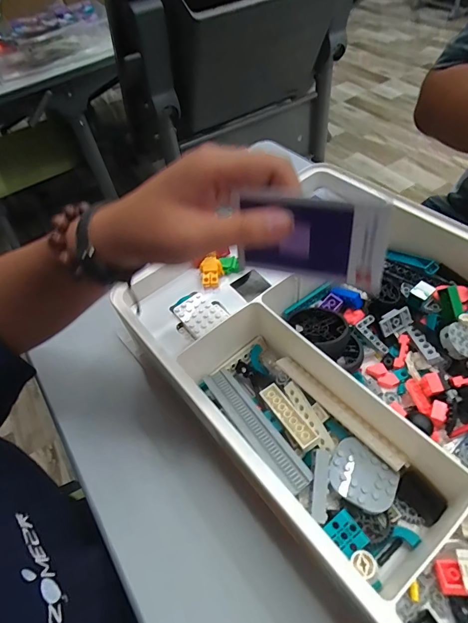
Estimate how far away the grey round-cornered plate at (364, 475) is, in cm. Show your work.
Endpoints: (331, 453), (392, 503)
Real size ≈ 5.8 cm
Size in the image = √((392 - 331)² + (503 - 453)²) = 79 px
Focal length ≈ 370 px
Depth = focal length × real size / size in the image = 370 × 5.8 / 79 = 27.2 cm
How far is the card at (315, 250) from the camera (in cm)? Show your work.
Endpoints: (239, 207), (389, 220)
Real size ≈ 8.4 cm
Size in the image = √((389 - 239)² + (220 - 207)²) = 151 px
Depth = focal length × real size / size in the image = 370 × 8.4 / 151 = 20.6 cm
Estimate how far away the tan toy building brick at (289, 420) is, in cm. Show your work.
Endpoints: (265, 388), (313, 446)
Real size ≈ 6.3 cm
Size in the image = √((313 - 265)² + (446 - 388)²) = 75 px
Depth = focal length × real size / size in the image = 370 × 6.3 / 75 = 31.1 cm
